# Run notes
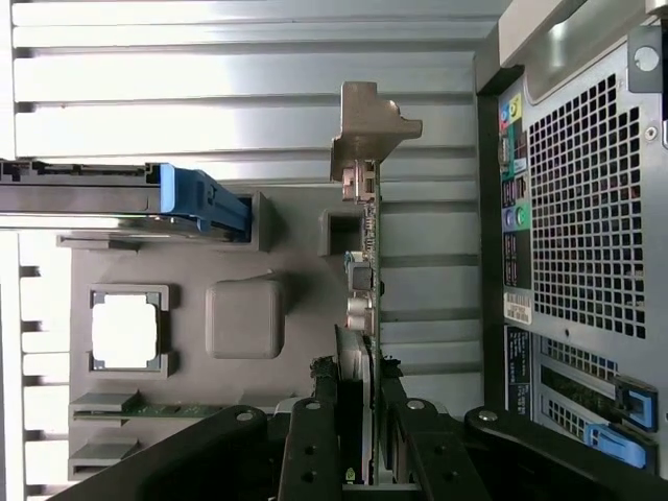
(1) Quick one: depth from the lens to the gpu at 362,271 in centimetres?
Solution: Approximately 15.4 cm.
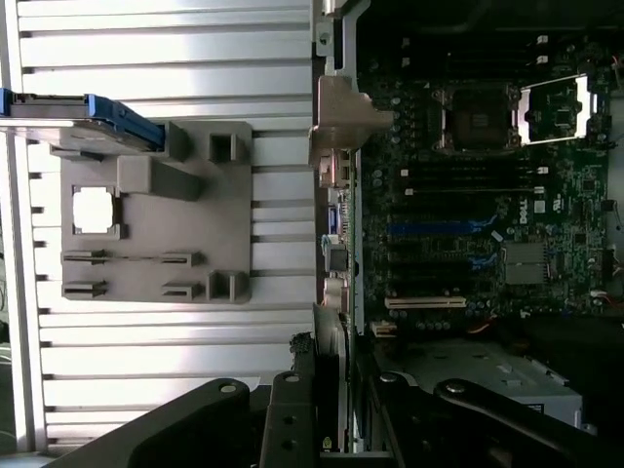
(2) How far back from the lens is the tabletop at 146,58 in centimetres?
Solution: Approximately 43.4 cm.
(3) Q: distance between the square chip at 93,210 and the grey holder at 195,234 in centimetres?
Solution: Approximately 11.4 cm.
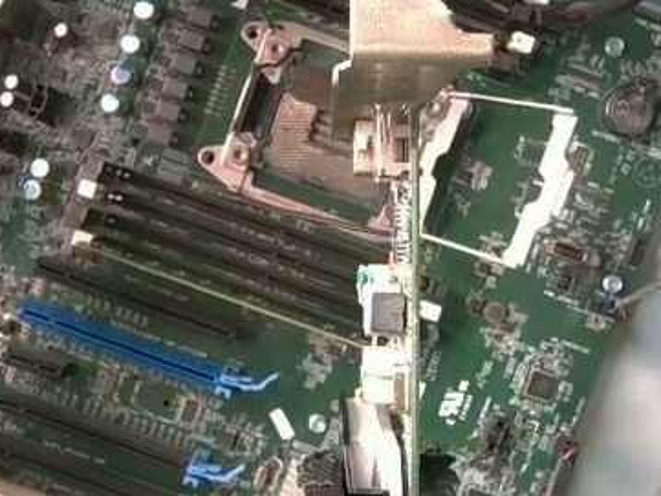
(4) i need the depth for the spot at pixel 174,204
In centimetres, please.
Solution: Approximately 30.9 cm.
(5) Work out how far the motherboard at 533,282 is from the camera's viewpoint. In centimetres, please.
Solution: Approximately 31.1 cm.
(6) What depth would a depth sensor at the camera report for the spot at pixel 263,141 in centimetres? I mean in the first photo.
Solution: Approximately 30.0 cm.
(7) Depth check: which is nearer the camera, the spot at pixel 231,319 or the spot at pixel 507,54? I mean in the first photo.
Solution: The spot at pixel 231,319.
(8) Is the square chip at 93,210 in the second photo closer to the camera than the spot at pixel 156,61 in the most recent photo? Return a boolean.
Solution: False
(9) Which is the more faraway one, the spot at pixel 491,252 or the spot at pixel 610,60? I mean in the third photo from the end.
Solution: The spot at pixel 491,252.
